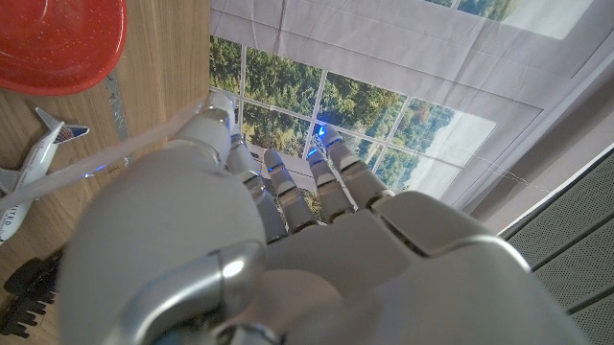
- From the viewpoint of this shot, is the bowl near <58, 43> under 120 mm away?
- no
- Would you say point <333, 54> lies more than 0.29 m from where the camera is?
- yes
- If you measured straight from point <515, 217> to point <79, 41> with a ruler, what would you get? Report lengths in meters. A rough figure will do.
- 0.88 m
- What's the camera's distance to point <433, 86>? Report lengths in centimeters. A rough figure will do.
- 46 cm
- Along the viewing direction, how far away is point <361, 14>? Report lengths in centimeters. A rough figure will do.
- 42 cm
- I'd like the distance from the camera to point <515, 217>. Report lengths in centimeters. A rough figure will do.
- 55 cm
